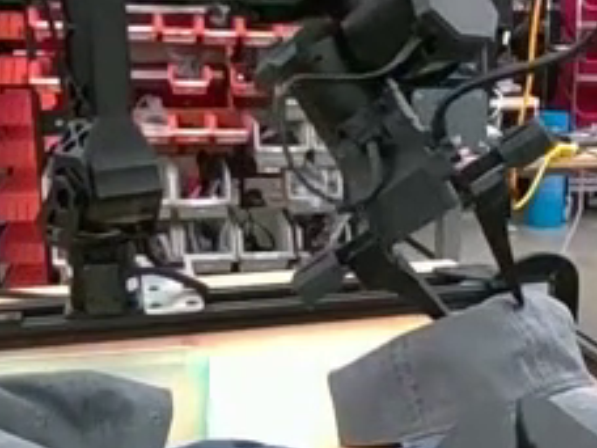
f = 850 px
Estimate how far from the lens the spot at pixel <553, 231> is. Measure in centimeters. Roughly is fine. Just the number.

402

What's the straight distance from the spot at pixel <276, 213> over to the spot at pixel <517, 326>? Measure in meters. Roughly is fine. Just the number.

1.82

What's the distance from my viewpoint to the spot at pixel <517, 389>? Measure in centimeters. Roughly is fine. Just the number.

49

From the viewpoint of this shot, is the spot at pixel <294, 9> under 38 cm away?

no

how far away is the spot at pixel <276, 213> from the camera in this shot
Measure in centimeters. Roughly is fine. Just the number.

231

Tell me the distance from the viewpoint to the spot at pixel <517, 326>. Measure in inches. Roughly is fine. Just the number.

20

